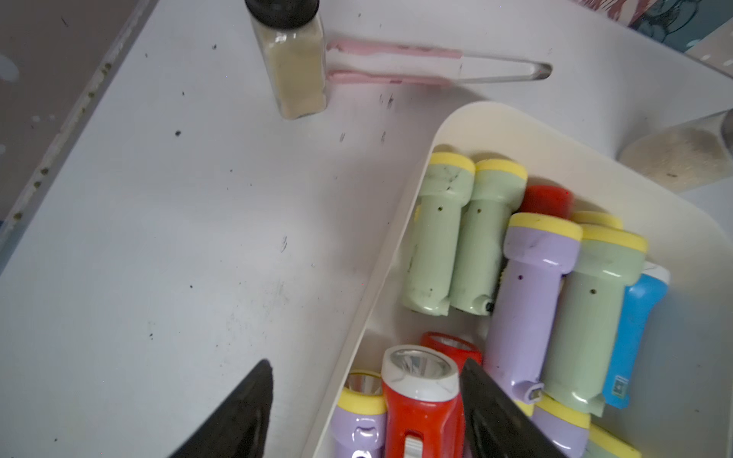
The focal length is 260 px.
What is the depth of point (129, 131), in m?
0.218
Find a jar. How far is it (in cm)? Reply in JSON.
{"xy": [286, 21], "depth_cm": 15.2}
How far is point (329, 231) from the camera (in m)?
0.226
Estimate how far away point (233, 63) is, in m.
0.239
